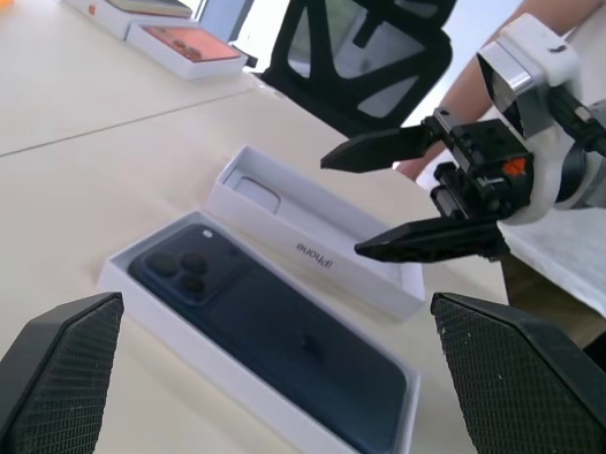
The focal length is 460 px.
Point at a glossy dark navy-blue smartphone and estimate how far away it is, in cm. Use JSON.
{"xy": [333, 375], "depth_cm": 23.6}
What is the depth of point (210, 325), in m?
0.217
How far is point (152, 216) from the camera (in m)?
0.291
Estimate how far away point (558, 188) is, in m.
0.248
